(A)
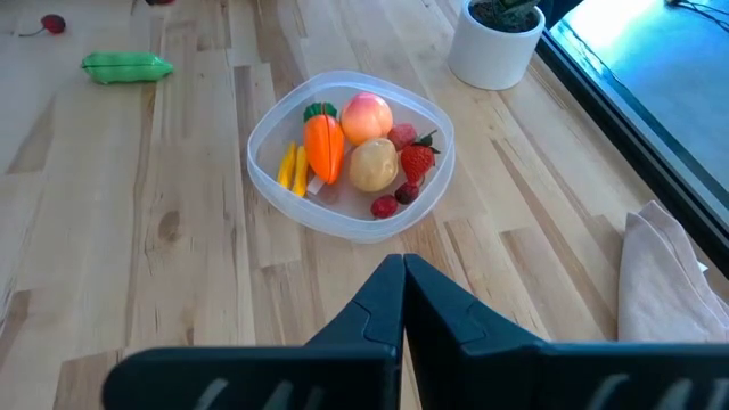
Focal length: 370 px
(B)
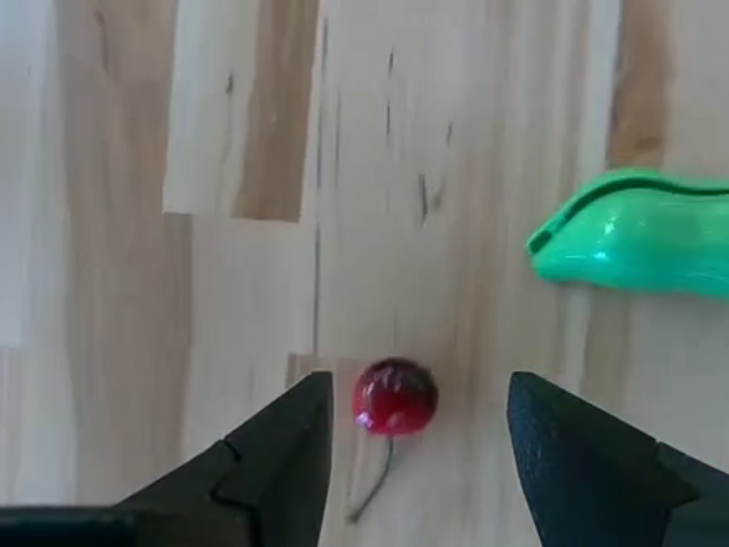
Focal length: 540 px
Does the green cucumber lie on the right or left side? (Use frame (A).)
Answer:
Left
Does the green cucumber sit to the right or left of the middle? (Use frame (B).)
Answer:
Right
